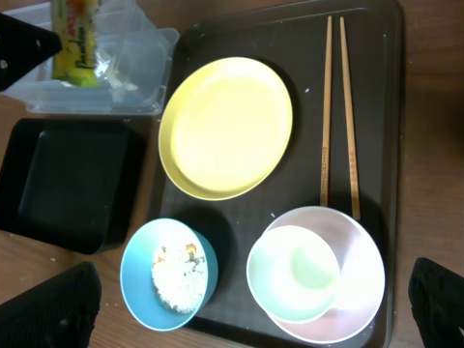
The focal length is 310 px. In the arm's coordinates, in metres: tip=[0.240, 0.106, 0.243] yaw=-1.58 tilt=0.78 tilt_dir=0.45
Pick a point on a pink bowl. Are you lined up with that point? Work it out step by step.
Pink bowl: pixel (351, 313)
Going straight down, the gripper lands at: (345, 265)
Offset right in the picture ≈ 0.003 m
Offset up in the picture ≈ -0.042 m
Picture right, in the arm's axes = (cos(yaw), sin(yaw)) = (cos(-1.58), sin(-1.58)) = (-0.009, -1.000)
Picture up, in the arm's axes = (-sin(yaw), cos(yaw)) = (1.000, -0.009)
Move = offset right × picture right + offset up × picture up = 0.003 × (-0.009, -1.000) + (-0.042) × (1.000, -0.009) = (-0.042, -0.003) m
Goal = tip + move = (0.240, 0.106) + (-0.042, -0.003) = (0.198, 0.103) m
Length of the move = √((-0.042)² + (-0.003)²) = 0.042 m
Lined up (within 0.02 m)? 0.042 ≥ 0.02, so no
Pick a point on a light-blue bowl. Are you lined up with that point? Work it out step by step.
Light-blue bowl: pixel (159, 319)
Going straight down, the gripper lands at: (345, 265)
Offset right in the picture ≈ -0.207 m
Offset up in the picture ≈ -0.064 m
Picture right, in the arm's axes = (cos(yaw), sin(yaw)) = (cos(-1.58), sin(-1.58)) = (-0.009, -1.000)
Picture up, in the arm's axes = (-sin(yaw), cos(yaw)) = (1.000, -0.009)
Move = offset right × picture right + offset up × picture up = -0.207 × (-0.009, -1.000) + (-0.064) × (1.000, -0.009) = (-0.062, 0.208) m
Goal = tip + move = (0.240, 0.106) + (-0.062, 0.208) = (0.178, 0.314) m
Length of the move = √((-0.062)² + 0.208²) = 0.217 m
Lined up (within 0.02 m)? 0.217 ≥ 0.02, so no
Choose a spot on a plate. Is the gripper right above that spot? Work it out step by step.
Plate: pixel (226, 122)
Going straight down, the gripper lands at: (345, 265)
Offset right in the picture ≈ -0.139 m
Offset up in the picture ≈ 0.175 m
Picture right, in the arm's axes = (cos(yaw), sin(yaw)) = (cos(-1.58), sin(-1.58)) = (-0.009, -1.000)
Picture up, in the arm's axes = (-sin(yaw), cos(yaw)) = (1.000, -0.009)
Move = offset right × picture right + offset up × picture up = -0.139 × (-0.009, -1.000) + 0.175 × (1.000, -0.009) = (0.176, 0.137) m
Goal = tip + move = (0.240, 0.106) + (0.176, 0.137) = (0.416, 0.243) m
Length of the move = √(0.176² + 0.137²) = 0.223 m
Lined up (within 0.02 m)? 0.223 ≥ 0.02, so no
